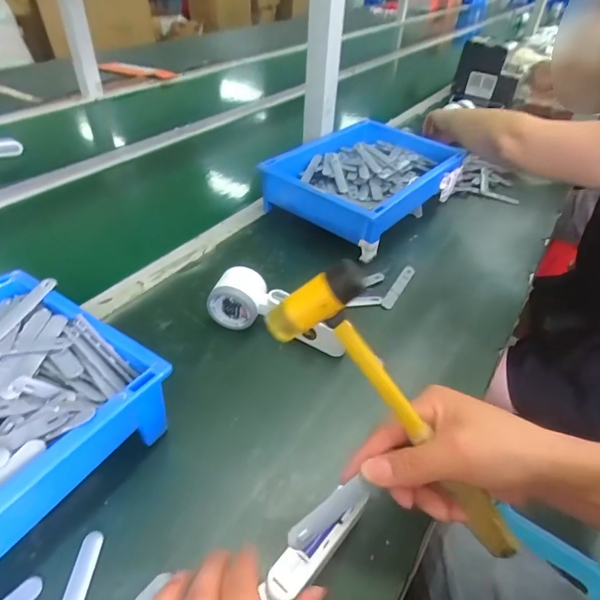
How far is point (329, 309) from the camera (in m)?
0.28
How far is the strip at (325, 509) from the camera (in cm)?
28.2
